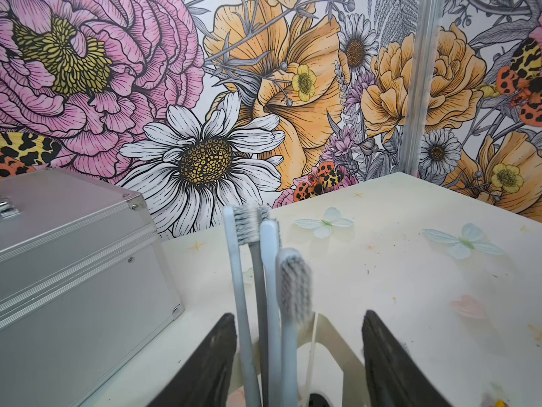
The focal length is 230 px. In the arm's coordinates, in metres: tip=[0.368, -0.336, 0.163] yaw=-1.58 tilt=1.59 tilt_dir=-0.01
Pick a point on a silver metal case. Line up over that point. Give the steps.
Silver metal case: pixel (63, 268)
Where the gripper would land: (301, 326)
Error right in the image: about -0.200 m
Error up in the image: about 0.081 m
Image right, in the arm's axes = (cos(yaw), sin(yaw)) = (cos(-1.58), sin(-1.58)) = (-0.009, -1.000)
Image up, in the arm's axes = (-sin(yaw), cos(yaw)) = (1.000, -0.009)
Move = error right * image right + error up * image up = -0.200 * (-0.009, -1.000) + 0.081 * (1.000, -0.009) = (0.083, 0.199) m
Goal = tip + move = (0.368, -0.336) + (0.083, 0.199) = (0.451, -0.137) m
Distance to move = sqrt(0.083^2 + 0.199^2) = 0.216 m
Lined up before moving (within 0.02 m)? 0.216 >= 0.02, so no
